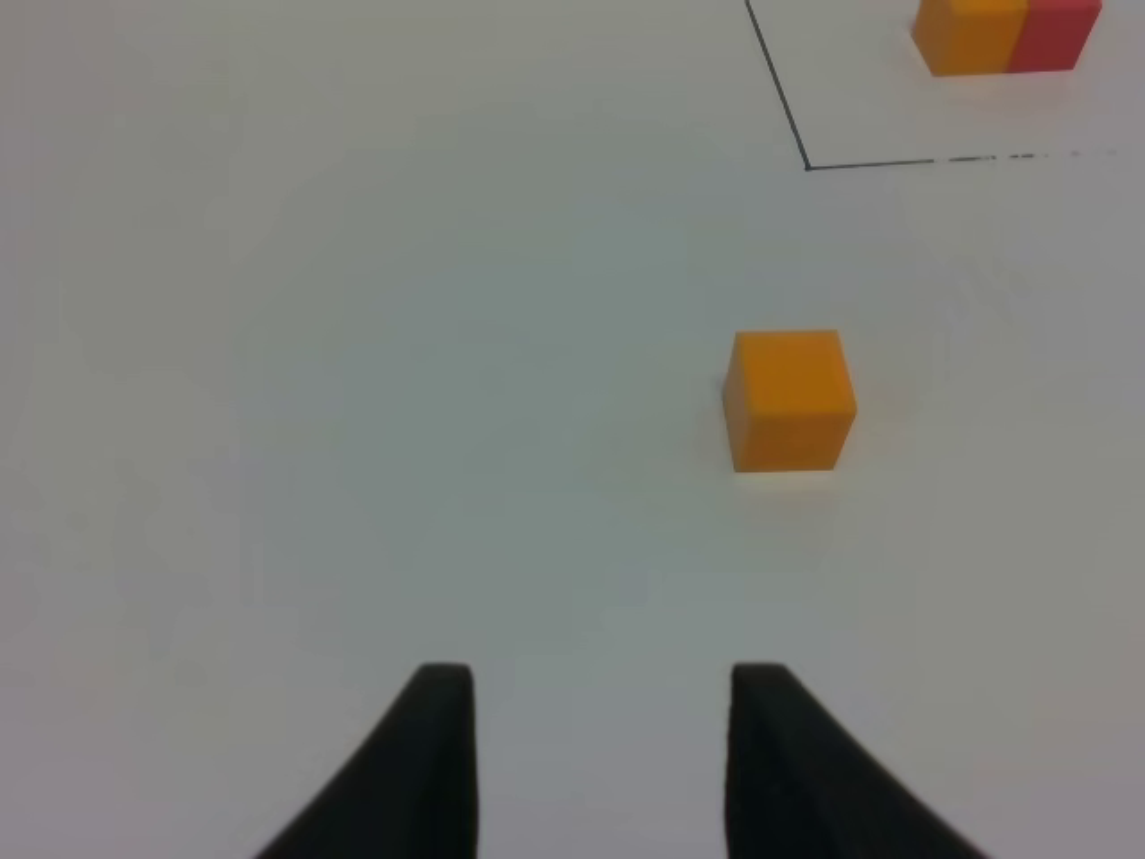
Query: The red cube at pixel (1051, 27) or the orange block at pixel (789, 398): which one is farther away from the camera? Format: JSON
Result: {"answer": "red cube"}
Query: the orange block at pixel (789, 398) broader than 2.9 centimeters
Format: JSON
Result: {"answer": true}
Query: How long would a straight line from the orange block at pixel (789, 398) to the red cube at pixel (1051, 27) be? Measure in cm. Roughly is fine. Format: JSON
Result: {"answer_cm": 30}
